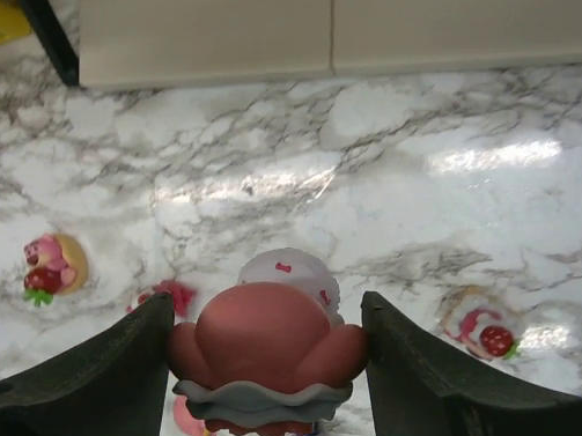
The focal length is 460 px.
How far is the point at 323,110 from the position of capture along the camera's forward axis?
0.388 metres

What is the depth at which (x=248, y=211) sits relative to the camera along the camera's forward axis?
0.408m

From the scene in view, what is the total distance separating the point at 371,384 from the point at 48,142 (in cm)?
44.2

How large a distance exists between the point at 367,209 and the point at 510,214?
0.364 feet

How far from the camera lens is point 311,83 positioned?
390 mm

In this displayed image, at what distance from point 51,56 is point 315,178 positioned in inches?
10.23

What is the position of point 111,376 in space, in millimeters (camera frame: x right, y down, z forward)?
(-36, 32, 89)

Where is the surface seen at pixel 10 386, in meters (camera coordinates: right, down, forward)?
(-0.047, 0.028, 0.074)

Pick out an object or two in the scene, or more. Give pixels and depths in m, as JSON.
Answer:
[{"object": "red-pink roundish toy", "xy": [267, 355], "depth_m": 0.113}]

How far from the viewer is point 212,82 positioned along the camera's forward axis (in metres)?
0.399

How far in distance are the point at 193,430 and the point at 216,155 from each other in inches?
9.39

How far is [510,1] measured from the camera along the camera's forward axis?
0.325m

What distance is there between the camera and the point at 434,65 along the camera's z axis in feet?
1.145

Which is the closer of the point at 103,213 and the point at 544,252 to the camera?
the point at 544,252

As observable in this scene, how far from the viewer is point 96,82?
41.0 centimetres

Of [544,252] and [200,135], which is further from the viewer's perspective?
[200,135]

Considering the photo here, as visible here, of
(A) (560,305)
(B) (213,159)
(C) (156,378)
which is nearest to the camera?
(C) (156,378)

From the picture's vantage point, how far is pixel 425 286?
37.2 cm
